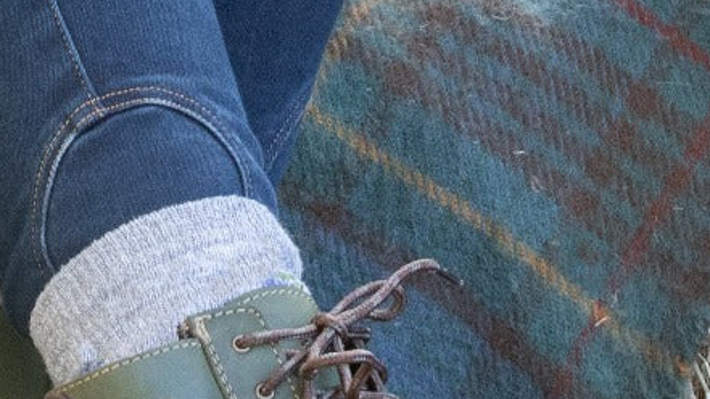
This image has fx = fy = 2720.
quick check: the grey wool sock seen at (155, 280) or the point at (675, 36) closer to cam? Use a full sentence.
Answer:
Comparing the grey wool sock seen at (155, 280) with the point at (675, 36), the nearer to the camera is the grey wool sock seen at (155, 280).
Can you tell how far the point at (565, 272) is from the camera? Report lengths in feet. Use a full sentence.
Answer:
In camera coordinates, the point at (565, 272) has a depth of 4.7 ft.
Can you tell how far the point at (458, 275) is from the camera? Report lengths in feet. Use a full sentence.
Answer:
The distance from the camera to the point at (458, 275) is 4.5 ft.
